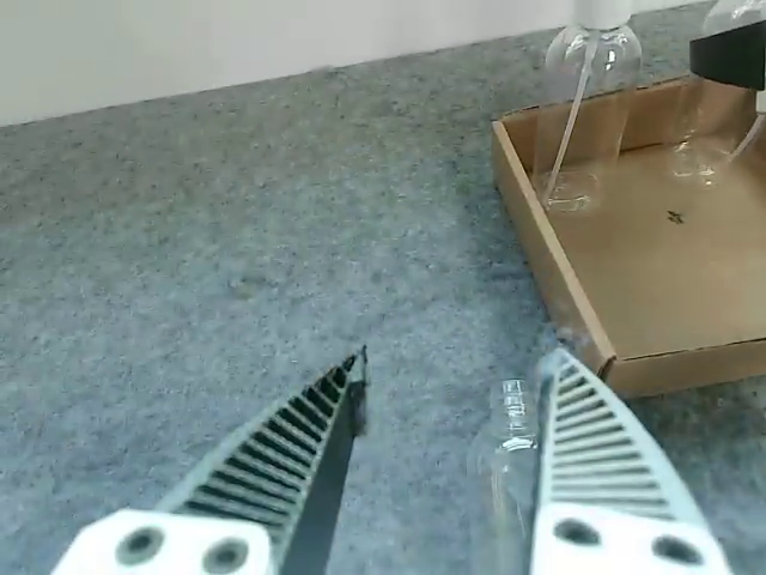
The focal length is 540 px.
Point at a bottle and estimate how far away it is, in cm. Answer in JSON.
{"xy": [594, 54], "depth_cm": 22.7}
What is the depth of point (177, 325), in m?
0.29
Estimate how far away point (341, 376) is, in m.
0.12
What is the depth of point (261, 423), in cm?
10.4
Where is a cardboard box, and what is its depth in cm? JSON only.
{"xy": [655, 276], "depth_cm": 26.5}
